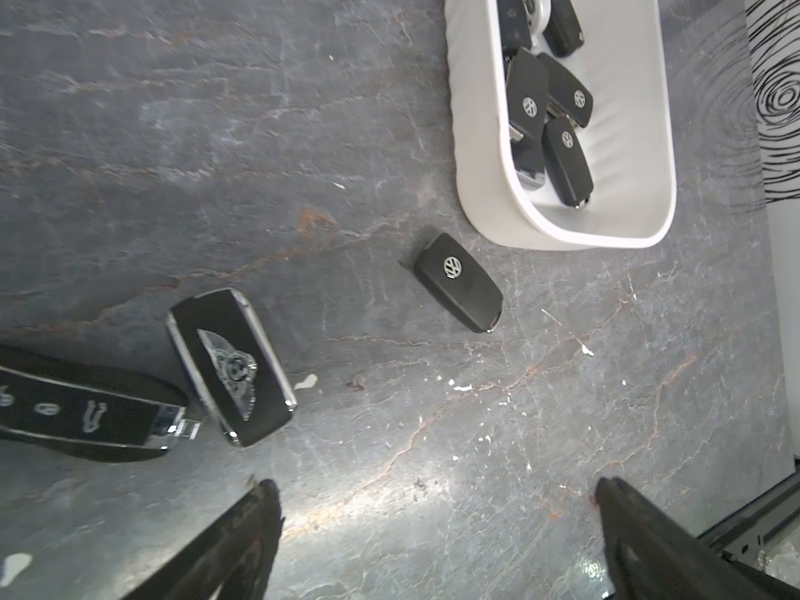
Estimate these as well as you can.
Q1. You're trying to reach the storage box @ column 473, row 171. Move left or right?
A1. Hmm, right.

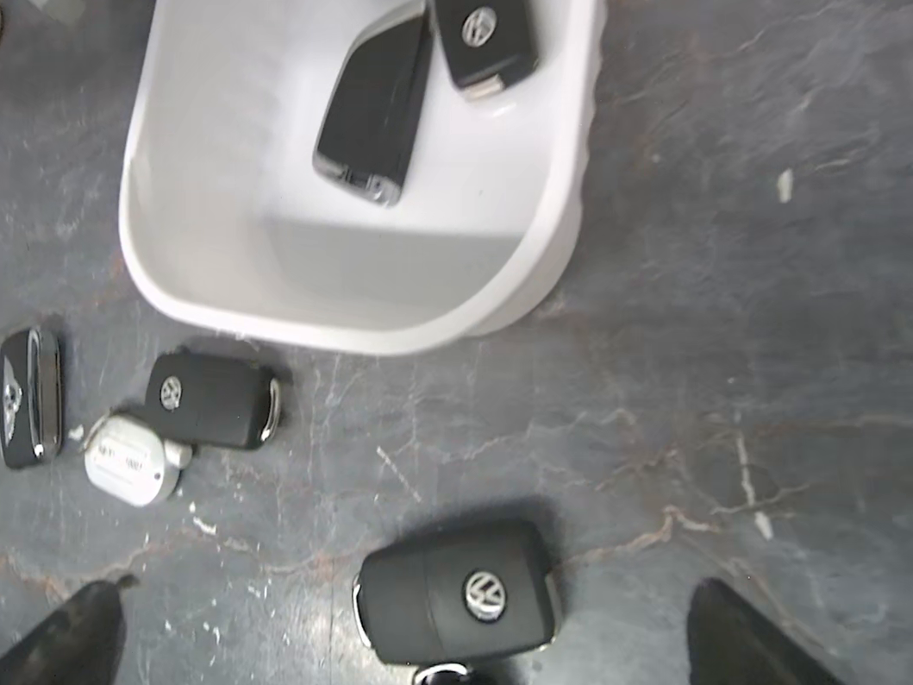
Q2. You're trying to reach the round-cornered black key. Move left or right?
A2. Hmm, right.

